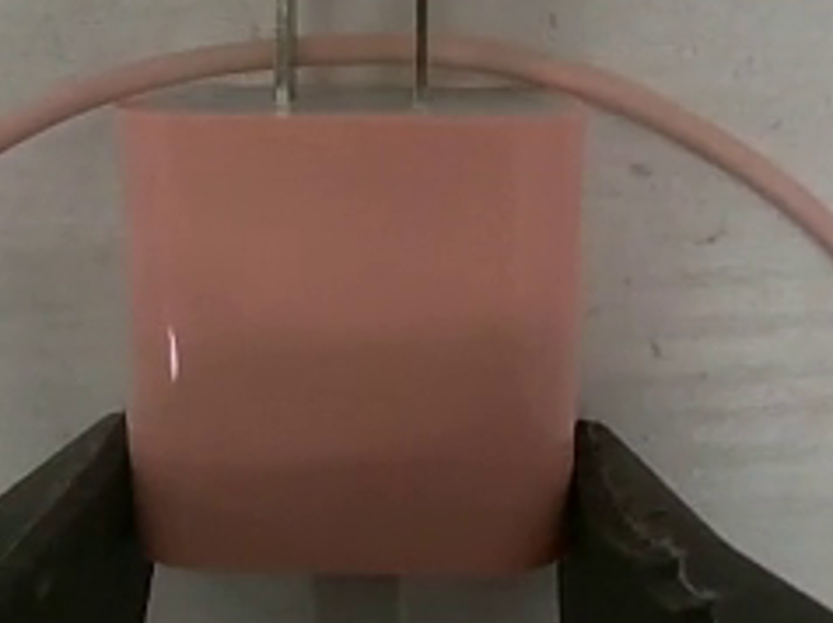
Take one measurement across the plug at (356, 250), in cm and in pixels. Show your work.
True size ≈ 4.0 cm
Opposite edges: (127, 250), (579, 250)
Size in pixels = 579 - 127 = 452 px
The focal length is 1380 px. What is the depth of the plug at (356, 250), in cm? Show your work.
Depth = focal length * true size / size in pixels = 1380 * 4.0 / 452 = 12.2 cm
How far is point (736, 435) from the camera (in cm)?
15.0
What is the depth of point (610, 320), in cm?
14.7
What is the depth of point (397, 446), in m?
0.123
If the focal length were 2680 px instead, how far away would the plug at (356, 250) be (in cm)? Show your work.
Depth = focal length * true size / size in pixels = 2680 * 4.0 / 452 = 23.7 cm
